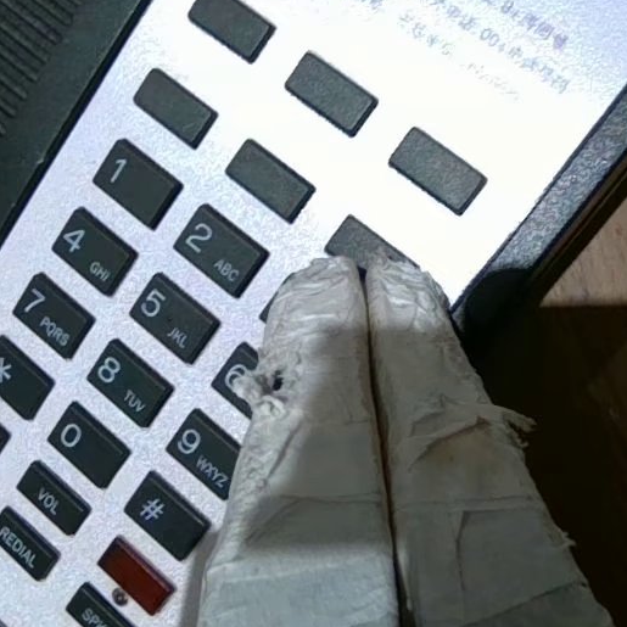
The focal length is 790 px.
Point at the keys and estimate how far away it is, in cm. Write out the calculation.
Pixel: (145, 317)
Edge pixels: (143, 293), (205, 344)
Span in pixels = sqrt((205 - 143)^2 + (344 - 293)^2) = 80 px
Real span: about 1.5 cm
Distance from the camera = focal length * real span / span in pixels = 790 * 1.5 / 80 = 14.8 cm
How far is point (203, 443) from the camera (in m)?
0.145
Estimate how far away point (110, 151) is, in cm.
14.8
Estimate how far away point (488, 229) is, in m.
0.130
